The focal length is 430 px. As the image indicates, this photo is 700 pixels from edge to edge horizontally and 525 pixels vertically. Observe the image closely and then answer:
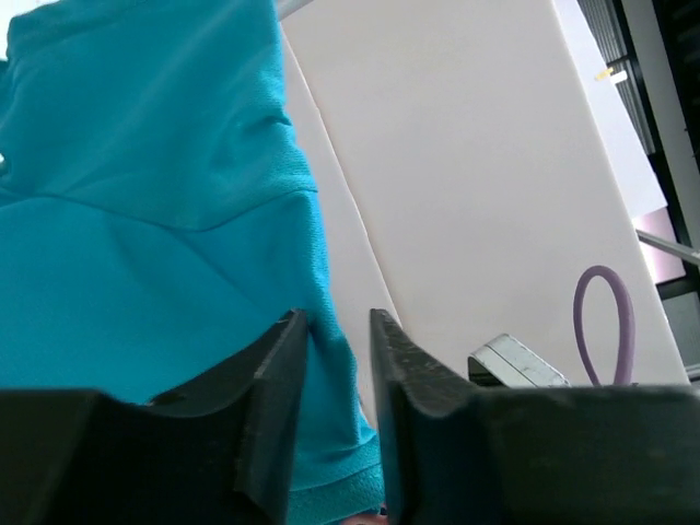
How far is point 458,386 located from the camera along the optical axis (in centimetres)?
7.9

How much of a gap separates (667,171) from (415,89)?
3454 mm

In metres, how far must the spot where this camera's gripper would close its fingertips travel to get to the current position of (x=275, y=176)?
0.056

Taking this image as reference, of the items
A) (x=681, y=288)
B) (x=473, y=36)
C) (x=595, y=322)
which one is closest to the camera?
(x=473, y=36)

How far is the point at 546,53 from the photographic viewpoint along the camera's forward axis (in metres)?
0.613

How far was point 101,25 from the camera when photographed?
188 mm

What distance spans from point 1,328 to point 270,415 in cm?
15.0

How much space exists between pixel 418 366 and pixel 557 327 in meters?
0.707

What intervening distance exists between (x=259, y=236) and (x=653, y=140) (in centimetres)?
390.2

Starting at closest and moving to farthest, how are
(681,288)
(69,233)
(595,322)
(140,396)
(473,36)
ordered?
(140,396) → (69,233) → (473,36) → (595,322) → (681,288)

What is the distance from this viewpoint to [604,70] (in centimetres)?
168.3

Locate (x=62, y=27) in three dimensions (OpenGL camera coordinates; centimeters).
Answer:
(-12.9, 10.7, -18.8)

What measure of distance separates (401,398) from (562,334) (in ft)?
2.403

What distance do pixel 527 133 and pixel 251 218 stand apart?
1.969 ft

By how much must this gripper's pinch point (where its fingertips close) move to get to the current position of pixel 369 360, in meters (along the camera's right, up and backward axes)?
(0.035, -0.152, -0.637)

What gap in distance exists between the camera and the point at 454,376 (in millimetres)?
84

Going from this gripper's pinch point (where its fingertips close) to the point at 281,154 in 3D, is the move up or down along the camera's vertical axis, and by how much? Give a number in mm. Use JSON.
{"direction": "up", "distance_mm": 59}

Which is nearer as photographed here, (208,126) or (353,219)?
(208,126)

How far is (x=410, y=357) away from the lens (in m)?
0.096

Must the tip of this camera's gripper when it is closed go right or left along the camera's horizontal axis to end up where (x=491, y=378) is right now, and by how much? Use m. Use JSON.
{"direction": "right", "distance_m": 0.068}

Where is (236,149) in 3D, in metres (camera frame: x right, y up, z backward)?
(-0.047, 0.048, -0.173)

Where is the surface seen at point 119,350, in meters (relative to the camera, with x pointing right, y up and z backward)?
(-0.094, -0.033, -0.171)

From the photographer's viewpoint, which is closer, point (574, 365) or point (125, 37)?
point (125, 37)

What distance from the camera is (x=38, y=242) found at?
18.4 cm

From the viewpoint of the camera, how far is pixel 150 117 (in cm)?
18.5

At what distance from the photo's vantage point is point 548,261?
0.687 meters

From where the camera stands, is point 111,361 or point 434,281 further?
point 434,281
